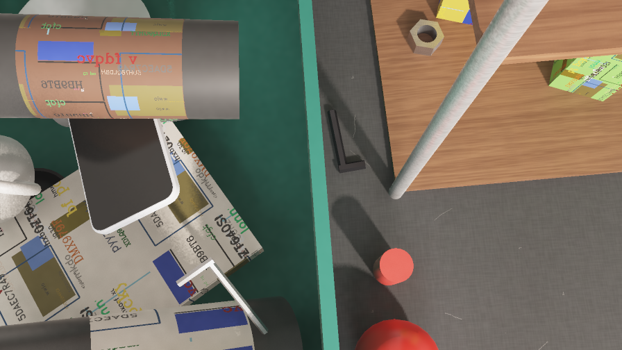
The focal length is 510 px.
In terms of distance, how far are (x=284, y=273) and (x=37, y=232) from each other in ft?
0.76

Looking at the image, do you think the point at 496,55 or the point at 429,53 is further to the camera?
the point at 429,53

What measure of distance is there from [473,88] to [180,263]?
1.001ft

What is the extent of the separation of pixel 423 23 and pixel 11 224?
0.46 meters

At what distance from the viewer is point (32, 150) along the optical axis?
0.54 metres

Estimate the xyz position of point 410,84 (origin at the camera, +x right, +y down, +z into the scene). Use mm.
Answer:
(107, -97, 545)

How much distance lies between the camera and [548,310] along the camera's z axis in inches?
19.34

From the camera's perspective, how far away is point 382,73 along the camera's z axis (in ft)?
1.80

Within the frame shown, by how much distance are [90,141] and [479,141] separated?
37.2cm

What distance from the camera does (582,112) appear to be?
0.54m

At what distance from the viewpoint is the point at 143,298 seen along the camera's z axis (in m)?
0.45

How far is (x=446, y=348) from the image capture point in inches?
19.02

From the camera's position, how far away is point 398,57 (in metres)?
0.55

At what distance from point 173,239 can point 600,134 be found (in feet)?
1.45

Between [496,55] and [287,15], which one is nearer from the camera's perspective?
[496,55]

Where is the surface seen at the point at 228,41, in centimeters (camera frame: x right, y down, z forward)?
(-6.0, -9.6, 36.6)

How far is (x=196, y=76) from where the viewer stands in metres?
0.36

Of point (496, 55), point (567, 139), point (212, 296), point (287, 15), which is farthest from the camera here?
point (287, 15)

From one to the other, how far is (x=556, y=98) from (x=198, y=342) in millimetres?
432

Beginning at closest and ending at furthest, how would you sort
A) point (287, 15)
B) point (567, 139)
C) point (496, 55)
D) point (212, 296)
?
point (496, 55), point (212, 296), point (567, 139), point (287, 15)

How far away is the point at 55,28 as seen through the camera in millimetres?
353

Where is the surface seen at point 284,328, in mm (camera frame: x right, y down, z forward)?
(-21, 123, 408)
